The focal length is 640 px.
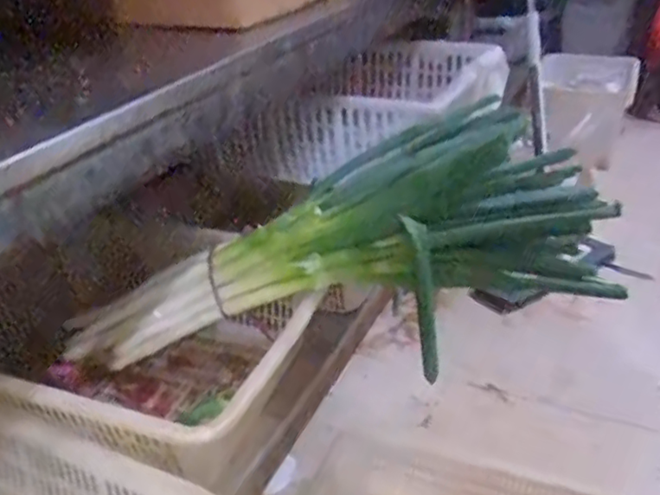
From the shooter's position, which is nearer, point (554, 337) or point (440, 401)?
point (440, 401)

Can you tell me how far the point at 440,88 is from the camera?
1.37 meters

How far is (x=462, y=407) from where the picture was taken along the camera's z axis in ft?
4.15

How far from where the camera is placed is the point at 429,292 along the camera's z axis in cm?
81.5

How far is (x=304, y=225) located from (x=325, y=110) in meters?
0.30

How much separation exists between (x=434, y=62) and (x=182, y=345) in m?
0.80

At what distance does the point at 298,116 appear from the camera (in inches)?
43.16

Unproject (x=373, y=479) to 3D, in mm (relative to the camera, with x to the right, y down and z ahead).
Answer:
(69, 371, 1021)

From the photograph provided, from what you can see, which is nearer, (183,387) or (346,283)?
(346,283)

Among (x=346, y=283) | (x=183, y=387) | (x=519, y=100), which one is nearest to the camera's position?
(x=346, y=283)

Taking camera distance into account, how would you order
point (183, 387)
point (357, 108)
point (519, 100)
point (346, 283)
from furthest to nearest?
point (519, 100)
point (357, 108)
point (183, 387)
point (346, 283)

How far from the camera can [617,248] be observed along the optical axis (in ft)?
5.59

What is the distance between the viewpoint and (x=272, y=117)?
110.2 cm

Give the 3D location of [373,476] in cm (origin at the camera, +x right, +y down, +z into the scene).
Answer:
(6.9, 36.5, 102.0)

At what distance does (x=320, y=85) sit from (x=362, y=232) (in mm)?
350

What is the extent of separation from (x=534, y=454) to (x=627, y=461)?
6.51 inches

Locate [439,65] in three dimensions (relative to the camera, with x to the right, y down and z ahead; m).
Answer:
(0.230, -0.381, 1.335)

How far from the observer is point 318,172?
1177mm

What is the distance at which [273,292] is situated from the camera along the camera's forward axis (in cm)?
86.1

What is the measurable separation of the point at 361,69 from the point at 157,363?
82.7 centimetres

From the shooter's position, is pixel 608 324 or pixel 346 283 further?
pixel 608 324

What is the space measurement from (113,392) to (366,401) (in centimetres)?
54.4

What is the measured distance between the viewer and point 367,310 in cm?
84.4
